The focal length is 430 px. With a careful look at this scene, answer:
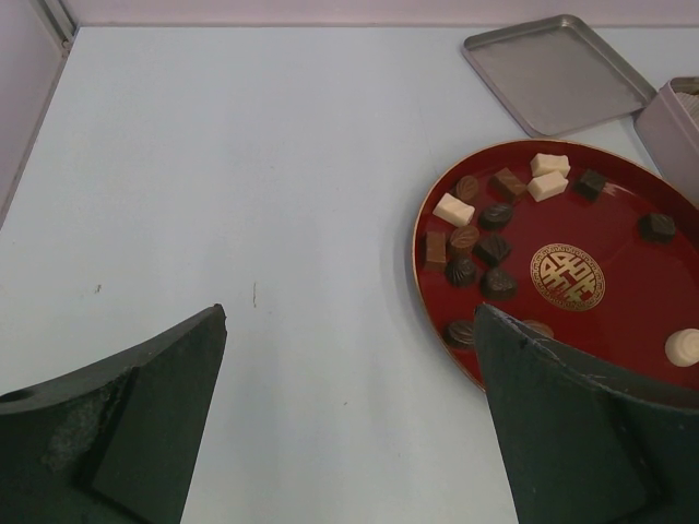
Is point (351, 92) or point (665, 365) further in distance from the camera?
point (351, 92)

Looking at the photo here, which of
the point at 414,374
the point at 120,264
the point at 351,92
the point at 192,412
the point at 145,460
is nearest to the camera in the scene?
the point at 145,460

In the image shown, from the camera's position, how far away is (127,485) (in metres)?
0.086

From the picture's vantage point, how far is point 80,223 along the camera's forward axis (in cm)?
41.0

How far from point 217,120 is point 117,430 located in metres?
0.457

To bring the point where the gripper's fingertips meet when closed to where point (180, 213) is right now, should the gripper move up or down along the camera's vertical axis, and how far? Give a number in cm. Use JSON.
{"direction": "up", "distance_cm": 6.9}

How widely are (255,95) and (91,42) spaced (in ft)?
0.775

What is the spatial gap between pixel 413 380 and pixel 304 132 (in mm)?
293

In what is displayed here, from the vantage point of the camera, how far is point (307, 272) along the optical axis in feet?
1.293

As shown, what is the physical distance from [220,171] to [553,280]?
348mm

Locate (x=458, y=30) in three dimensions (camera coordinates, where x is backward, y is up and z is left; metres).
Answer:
(-0.580, 0.323, -0.143)

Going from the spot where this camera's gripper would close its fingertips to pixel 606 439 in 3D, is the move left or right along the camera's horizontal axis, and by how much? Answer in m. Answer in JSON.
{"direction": "right", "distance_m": 0.045}

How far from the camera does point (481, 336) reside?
0.142 meters

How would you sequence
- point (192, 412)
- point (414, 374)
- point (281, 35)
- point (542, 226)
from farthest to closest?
point (281, 35), point (542, 226), point (414, 374), point (192, 412)

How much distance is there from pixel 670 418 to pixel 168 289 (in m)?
0.384

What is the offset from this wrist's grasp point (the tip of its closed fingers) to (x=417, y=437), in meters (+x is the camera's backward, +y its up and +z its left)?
(-0.181, -0.116, -0.052)

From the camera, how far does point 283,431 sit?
1.077 feet

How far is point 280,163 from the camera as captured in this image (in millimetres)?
454

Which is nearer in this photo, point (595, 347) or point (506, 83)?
point (595, 347)

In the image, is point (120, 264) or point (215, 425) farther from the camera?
point (120, 264)

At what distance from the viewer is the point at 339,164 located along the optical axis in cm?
45.7

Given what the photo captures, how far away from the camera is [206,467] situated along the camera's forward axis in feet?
1.031

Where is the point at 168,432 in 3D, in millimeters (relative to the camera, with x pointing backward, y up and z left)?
(-104, -41, 46)

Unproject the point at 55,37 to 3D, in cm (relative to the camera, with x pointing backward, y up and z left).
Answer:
(-54.5, 29.4, 38.4)

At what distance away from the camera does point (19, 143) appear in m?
0.470

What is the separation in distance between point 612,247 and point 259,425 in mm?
367

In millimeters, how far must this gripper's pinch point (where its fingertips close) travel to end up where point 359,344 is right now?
220
